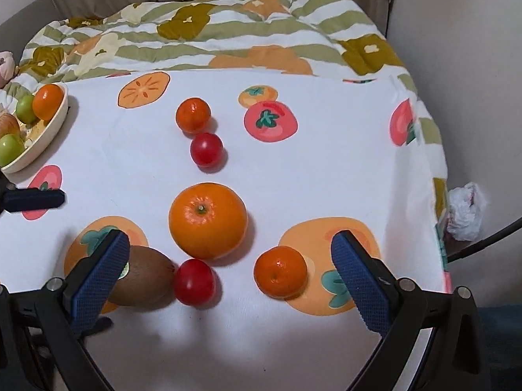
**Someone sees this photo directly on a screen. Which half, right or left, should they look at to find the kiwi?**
Left.

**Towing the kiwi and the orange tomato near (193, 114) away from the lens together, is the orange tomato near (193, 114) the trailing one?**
No.

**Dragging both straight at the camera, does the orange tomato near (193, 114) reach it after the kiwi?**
Yes.

